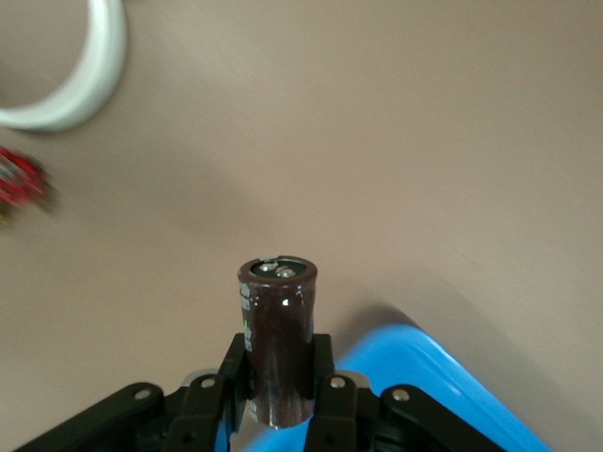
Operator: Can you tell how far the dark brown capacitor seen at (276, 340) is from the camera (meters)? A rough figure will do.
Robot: 0.13 meters
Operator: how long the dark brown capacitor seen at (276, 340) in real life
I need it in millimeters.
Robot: 65 millimeters
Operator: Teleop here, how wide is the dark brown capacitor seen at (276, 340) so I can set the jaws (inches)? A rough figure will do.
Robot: 1 inch
